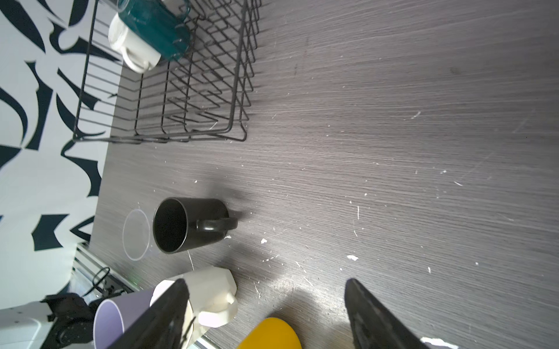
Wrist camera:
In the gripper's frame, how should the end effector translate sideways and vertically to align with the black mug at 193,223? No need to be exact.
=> 0.12 metres to the left; 0.10 metres down.
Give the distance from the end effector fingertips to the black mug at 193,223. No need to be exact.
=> 0.23 metres.
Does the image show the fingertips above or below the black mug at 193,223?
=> Below.
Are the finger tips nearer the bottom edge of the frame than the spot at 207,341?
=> No.
